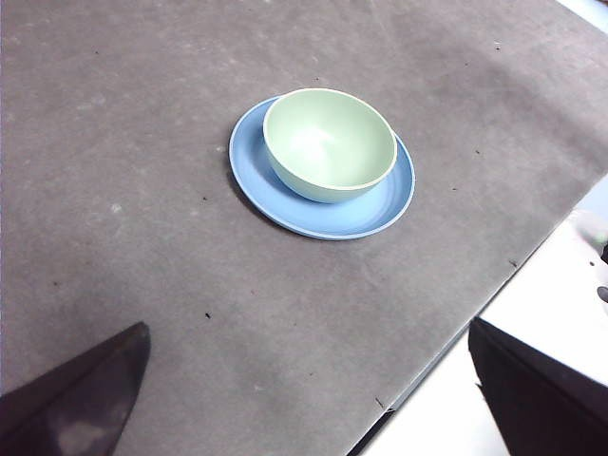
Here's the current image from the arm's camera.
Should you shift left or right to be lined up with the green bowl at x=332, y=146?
right
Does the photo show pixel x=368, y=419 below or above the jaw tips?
below
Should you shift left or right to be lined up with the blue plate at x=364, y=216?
right
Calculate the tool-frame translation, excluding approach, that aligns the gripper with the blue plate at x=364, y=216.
right by 2.1 inches; down by 2.9 inches
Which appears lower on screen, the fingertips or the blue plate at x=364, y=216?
the fingertips
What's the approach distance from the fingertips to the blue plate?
12.4 inches
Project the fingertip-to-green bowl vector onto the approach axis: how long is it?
15.0 inches
